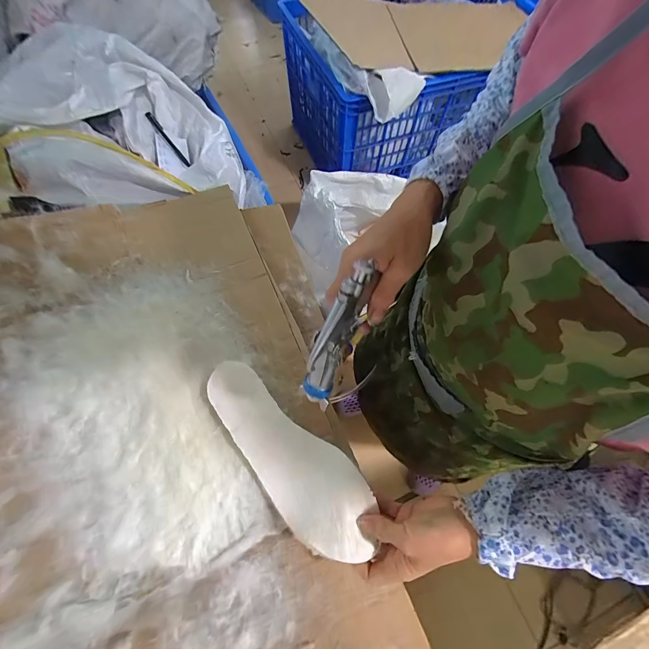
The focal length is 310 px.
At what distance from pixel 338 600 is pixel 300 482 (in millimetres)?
147

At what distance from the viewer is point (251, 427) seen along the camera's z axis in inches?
15.05

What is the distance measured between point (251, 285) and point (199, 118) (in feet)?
1.553

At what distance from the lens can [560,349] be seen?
7.24 inches

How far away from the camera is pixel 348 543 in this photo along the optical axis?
31.8cm

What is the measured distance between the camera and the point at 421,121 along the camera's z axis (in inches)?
48.67

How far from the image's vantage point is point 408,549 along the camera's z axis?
28.2cm

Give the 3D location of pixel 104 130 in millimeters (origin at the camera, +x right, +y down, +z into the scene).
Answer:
(-463, -408, 652)

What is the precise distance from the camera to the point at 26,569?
1.043 ft

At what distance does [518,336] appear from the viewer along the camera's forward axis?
203 mm

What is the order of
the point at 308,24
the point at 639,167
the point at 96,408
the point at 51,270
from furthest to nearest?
the point at 308,24, the point at 51,270, the point at 96,408, the point at 639,167

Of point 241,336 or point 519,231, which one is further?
point 241,336

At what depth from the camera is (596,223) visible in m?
0.175

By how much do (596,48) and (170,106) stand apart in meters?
0.770

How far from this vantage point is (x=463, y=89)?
1.162 m

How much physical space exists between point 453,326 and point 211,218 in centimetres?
46.3

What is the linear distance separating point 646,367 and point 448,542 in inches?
8.61

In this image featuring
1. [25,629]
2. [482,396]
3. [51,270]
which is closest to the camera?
[482,396]

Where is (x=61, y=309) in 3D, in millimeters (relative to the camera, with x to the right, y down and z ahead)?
(-388, -23, 457)

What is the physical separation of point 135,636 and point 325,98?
1529mm

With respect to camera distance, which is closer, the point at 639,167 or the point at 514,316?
the point at 639,167

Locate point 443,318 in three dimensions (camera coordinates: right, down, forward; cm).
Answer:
(11.1, -0.6, 29.0)

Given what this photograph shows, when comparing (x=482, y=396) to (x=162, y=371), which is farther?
(x=162, y=371)
